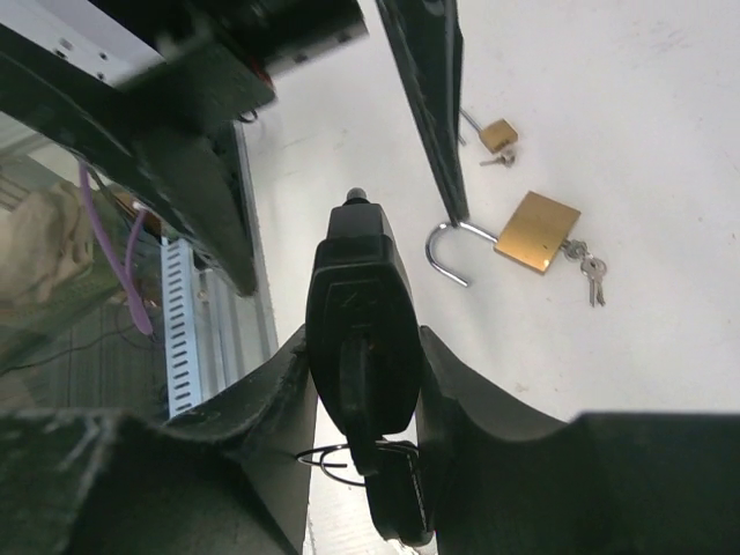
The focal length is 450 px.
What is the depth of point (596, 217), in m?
0.41
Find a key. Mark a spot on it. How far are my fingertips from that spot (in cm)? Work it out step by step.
Where the fingertips would meet: at (367, 334), depth ≈ 14.9 cm
Key: at (592, 266), depth ≈ 39.0 cm
Ahead = object depth - fingertip depth = 39.0 - 14.9 = 24.1 cm
Right of the fingertips ≈ 19.4 cm
Down from the fingertips ≈ -3.0 cm
Total distance = sqrt(ahead^2 + right^2 + down^2) = sqrt(24.1^2 + 19.4^2 + (-3.0)^2) = 31.1 cm
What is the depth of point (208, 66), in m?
0.16
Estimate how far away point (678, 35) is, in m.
0.45
